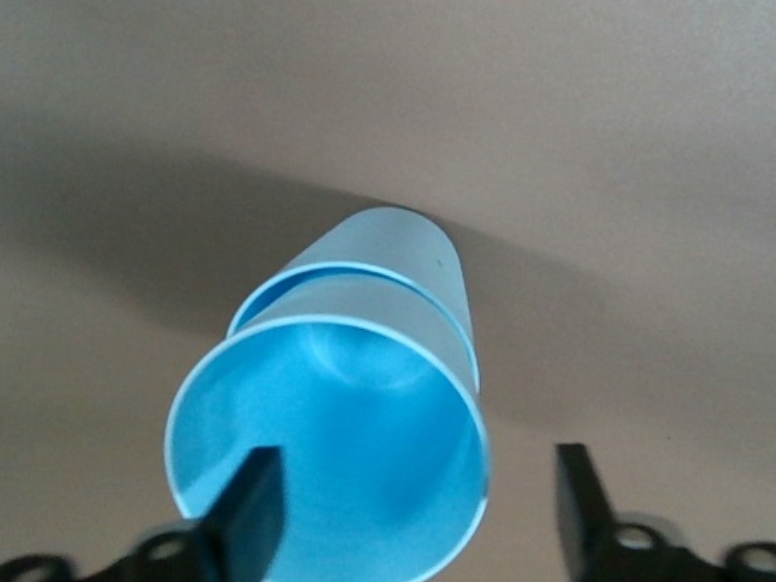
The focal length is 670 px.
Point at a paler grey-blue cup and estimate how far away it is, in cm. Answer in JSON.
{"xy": [345, 362], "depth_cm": 25.3}
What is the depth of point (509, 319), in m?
0.274
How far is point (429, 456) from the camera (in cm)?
20.3
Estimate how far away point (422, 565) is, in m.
0.160
